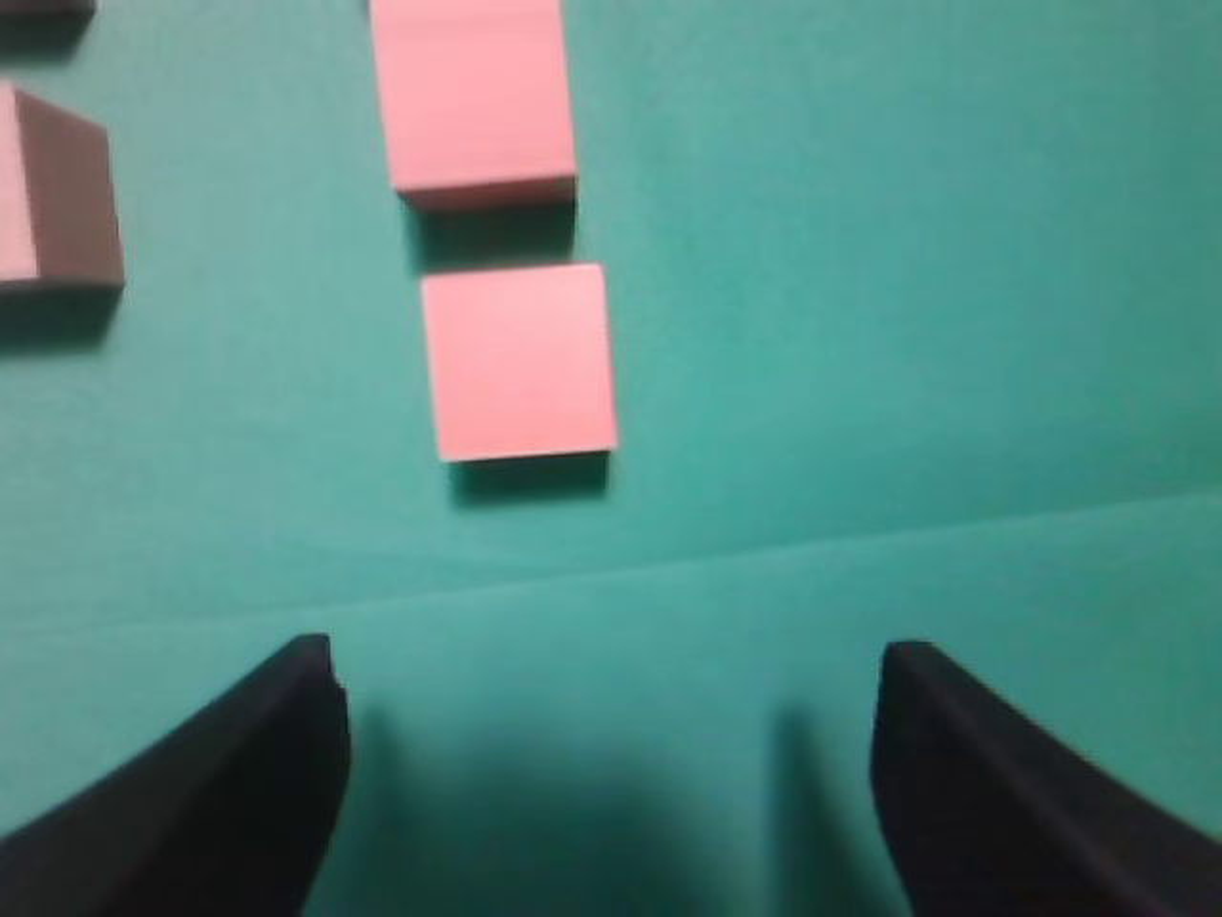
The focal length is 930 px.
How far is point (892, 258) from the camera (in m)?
0.183
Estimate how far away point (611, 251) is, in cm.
18.0
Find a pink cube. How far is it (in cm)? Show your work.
Pixel: (518, 358)
Endpoints: (513, 268), (527, 456)
Span in pixels = √((527 - 513)² + (456 - 268)²) = 189 px
True span ≈ 3.1 cm
Distance = focal length × true span / span in pixels = 930 × 3.1 / 189 = 15.3 cm
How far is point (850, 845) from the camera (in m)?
0.193
